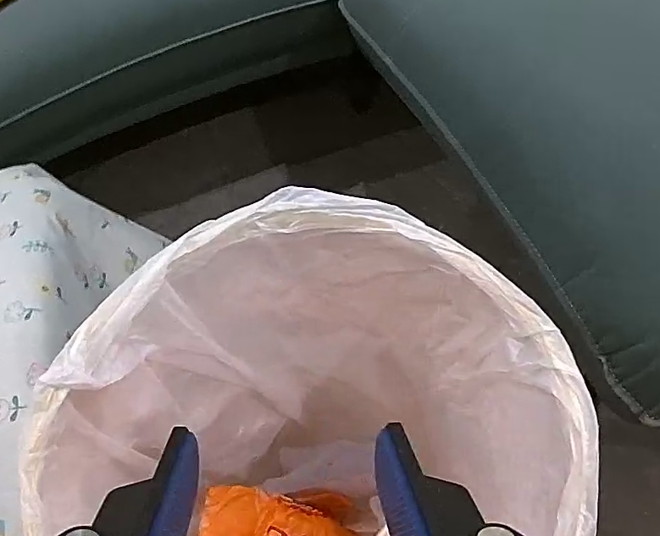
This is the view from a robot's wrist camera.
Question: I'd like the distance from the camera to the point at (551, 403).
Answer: roughly 21.9 cm

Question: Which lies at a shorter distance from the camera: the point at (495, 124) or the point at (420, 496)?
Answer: the point at (420, 496)

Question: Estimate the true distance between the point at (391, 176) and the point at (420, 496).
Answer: roughly 89.1 cm

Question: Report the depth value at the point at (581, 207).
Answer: roughly 40.9 cm

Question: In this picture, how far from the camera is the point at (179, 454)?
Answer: roughly 10.6 cm

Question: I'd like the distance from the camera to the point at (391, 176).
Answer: roughly 95.2 cm

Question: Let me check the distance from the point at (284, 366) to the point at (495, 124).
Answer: roughly 31.7 cm

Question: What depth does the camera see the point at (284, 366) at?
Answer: roughly 34.9 cm

